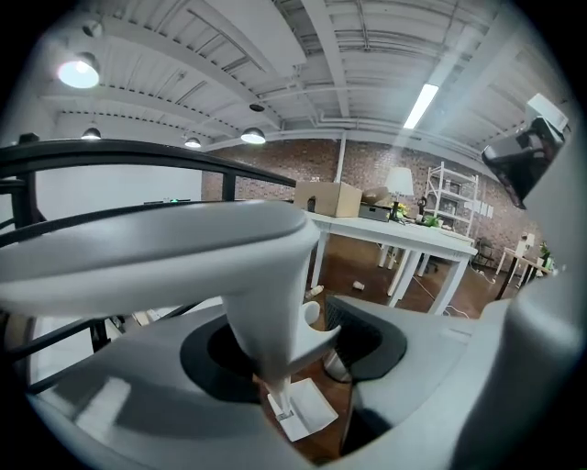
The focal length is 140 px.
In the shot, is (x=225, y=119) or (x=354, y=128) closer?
(x=354, y=128)

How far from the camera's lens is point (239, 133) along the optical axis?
430.5 cm

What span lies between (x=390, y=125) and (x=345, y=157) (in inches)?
49.61

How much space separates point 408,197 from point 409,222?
2.413m

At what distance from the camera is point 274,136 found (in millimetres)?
3638

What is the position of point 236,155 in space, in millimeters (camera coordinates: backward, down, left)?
(-4325, -2641, 2036)

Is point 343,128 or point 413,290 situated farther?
point 343,128

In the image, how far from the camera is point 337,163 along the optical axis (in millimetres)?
3182

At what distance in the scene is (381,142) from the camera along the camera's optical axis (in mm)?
2635

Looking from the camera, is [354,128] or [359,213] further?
[354,128]

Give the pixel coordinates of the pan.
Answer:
[303,411]

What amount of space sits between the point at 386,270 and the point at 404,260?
2.484 feet

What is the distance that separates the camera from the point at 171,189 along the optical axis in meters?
3.967

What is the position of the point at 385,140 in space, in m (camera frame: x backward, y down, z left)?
(-2.578, -2.114, -2.148)

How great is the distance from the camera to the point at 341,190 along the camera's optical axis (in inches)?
19.87

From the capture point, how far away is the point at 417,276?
1.568 metres

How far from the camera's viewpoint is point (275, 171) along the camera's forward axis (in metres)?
3.869

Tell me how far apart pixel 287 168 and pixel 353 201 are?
3.543 m
